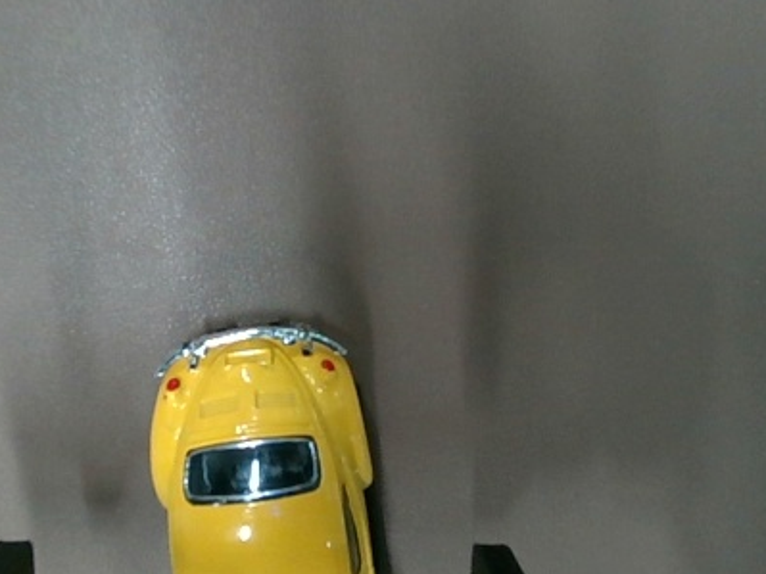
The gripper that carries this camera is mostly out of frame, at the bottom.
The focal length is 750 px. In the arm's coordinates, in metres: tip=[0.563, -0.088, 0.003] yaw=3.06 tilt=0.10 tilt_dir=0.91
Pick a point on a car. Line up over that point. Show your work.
Car: pixel (267, 550)
Going straight down, the gripper lands at: (254, 562)
Gap right in the picture ≈ 0.006 m
Gap up in the picture ≈ 0.018 m
Picture right, in the arm's axes = (cos(yaw), sin(yaw)) = (cos(3.06), sin(3.06)) = (-0.997, 0.082)
Picture up, in the arm's axes = (-sin(yaw), cos(yaw)) = (-0.082, -0.997)
Move = gap right * picture right + gap up * picture up = 0.006 * (-0.997, 0.082) + 0.018 * (-0.082, -0.997) = (-0.007, -0.017) m
Goal = tip + move = (0.563, -0.088) + (-0.007, -0.017) = (0.556, -0.105) m
Length of the move = sqrt((-0.007)^2 + (-0.017)^2) = 0.018 m
Lined up to begin with (within 0.02 m)? 0.018 < 0.02, so yes
